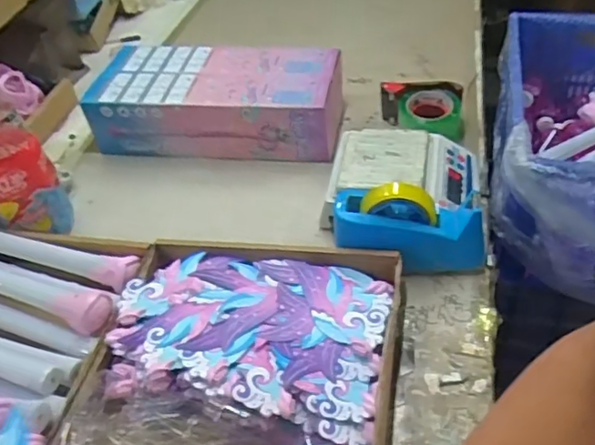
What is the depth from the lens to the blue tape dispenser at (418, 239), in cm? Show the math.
Edge pixels: (332, 222), (484, 247)
Actual size across the line of sight ≈ 20.7 cm
Apparent size = √((484 - 332)² + (247 - 222)²) = 154 px
Focal length ≈ 570 px
Distance = focal length × actual size / apparent size = 570 × 20.7 / 154 = 76.6 cm
